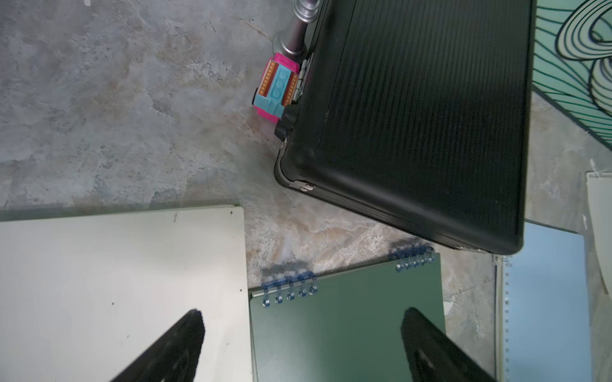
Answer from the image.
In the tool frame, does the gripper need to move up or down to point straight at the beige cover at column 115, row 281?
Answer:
Down
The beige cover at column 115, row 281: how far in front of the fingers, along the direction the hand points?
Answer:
Roughly 0.037m
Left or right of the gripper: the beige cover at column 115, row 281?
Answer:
Left
